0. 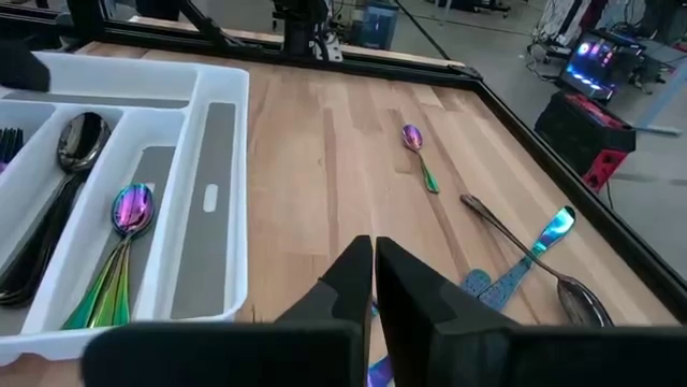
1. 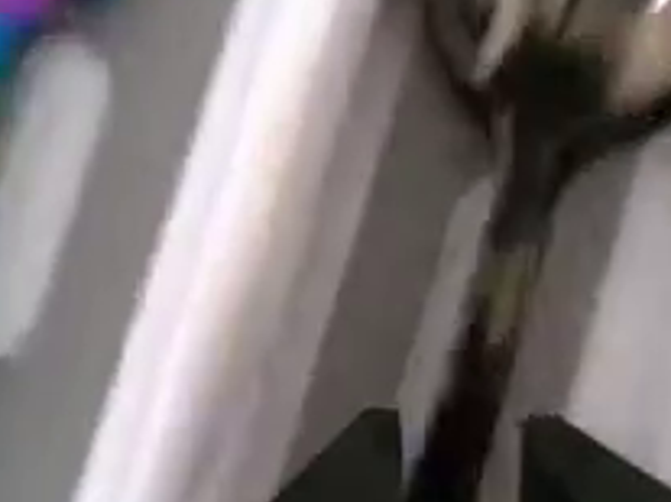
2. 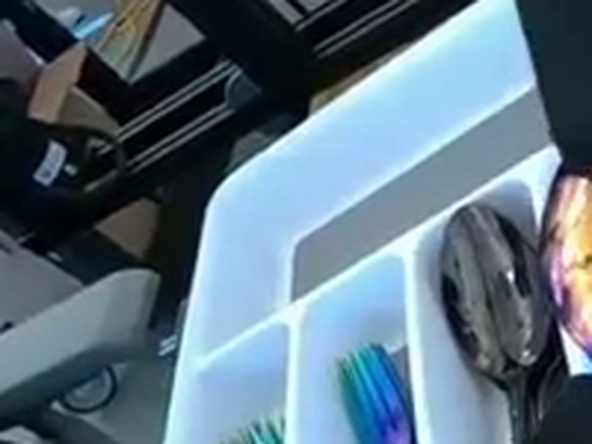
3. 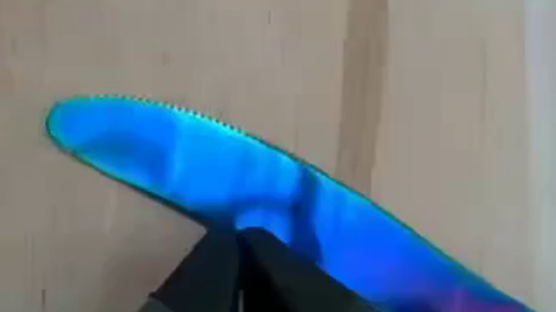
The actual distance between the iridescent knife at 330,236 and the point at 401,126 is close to 2.8 cm.
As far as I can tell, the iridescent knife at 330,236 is 10.9 cm from the camera.
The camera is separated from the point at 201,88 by 11.0 cm.
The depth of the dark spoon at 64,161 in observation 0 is 31.5 cm.
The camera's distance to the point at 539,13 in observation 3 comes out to 13.8 cm.
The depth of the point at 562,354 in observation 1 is 13.3 cm.
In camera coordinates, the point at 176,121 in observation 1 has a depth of 13.6 cm.
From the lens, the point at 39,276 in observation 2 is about 197.5 cm away.
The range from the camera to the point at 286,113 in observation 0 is 50.2 cm.
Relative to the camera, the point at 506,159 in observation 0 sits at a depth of 49.9 cm.
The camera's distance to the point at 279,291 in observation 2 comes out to 46.1 cm.
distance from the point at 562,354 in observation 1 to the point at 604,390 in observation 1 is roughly 0.7 cm
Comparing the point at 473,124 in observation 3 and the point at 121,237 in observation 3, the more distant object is the point at 473,124 in observation 3.
